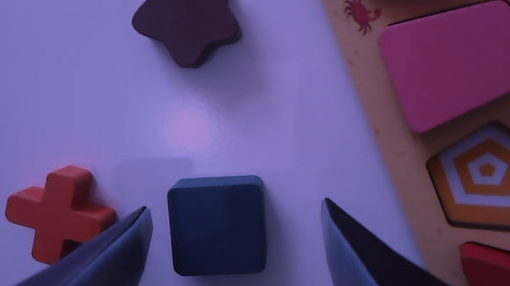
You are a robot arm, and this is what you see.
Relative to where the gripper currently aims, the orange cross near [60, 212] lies 60 millimeters to the left and 1 millimeter up.
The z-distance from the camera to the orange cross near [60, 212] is 136 millimeters.
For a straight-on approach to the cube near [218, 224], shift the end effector 6 millimeters to the left and 2 millimeters down.
